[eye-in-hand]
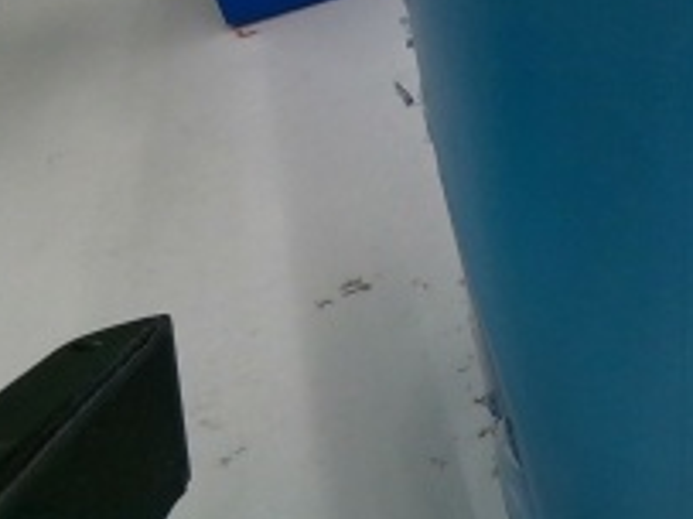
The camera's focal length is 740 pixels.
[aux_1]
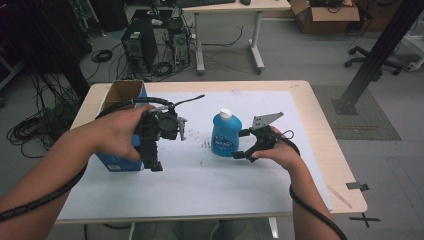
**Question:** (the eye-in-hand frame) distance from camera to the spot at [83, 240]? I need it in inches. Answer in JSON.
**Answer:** {"estimate_in": 10.7}

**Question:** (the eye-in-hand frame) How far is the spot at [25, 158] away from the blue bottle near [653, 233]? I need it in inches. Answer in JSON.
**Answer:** {"estimate_in": 12.1}

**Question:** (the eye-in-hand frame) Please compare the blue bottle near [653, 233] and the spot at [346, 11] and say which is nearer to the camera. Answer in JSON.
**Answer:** {"estimate": "blue bottle near [653, 233]"}

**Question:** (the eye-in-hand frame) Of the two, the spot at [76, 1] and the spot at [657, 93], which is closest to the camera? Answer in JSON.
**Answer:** {"estimate": "spot at [657, 93]"}

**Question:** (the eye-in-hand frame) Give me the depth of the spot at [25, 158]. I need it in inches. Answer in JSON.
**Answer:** {"estimate_in": 12.9}

